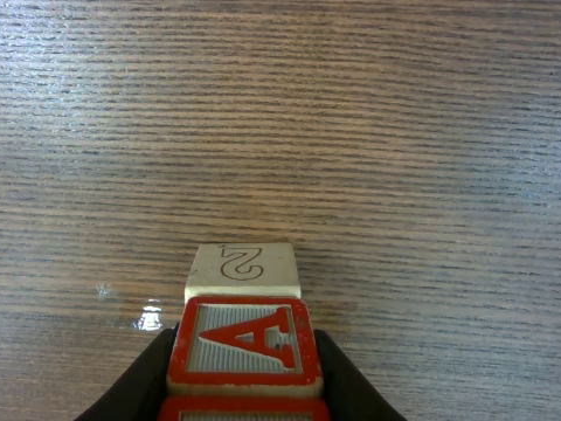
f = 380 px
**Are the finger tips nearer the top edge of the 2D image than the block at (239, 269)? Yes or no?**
No

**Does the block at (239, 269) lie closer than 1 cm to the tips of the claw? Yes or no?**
No

